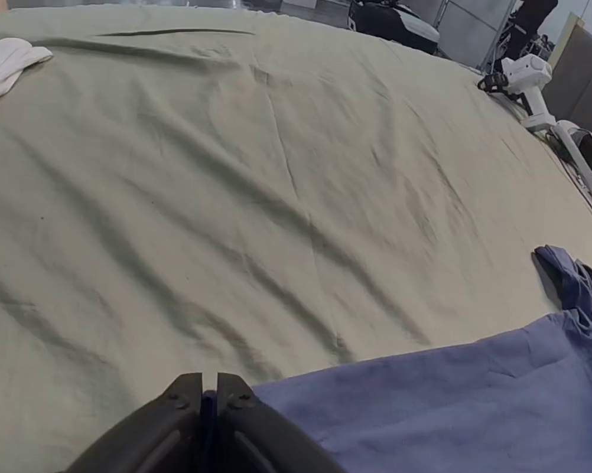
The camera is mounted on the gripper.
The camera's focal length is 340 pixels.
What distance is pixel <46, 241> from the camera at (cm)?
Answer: 18.3 centimetres.
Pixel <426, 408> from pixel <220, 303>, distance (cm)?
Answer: 15.1 centimetres.
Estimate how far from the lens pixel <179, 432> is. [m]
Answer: 0.074 metres.
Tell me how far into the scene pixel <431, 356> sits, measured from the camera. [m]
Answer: 0.217 metres.
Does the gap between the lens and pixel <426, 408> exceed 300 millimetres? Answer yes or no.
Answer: No.
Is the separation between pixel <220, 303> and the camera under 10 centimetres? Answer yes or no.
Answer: No.
